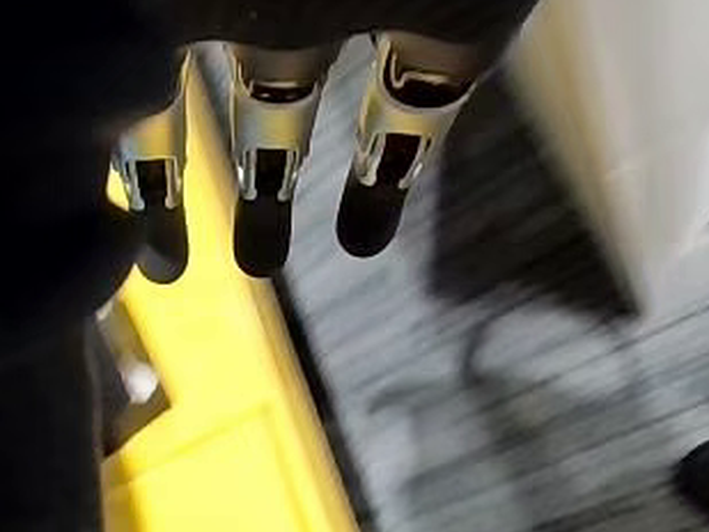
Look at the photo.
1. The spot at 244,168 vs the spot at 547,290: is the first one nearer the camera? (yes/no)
yes
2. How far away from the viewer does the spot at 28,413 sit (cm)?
Roughly 5.6 cm.
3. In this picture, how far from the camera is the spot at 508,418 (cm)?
It's 60.2 cm away.
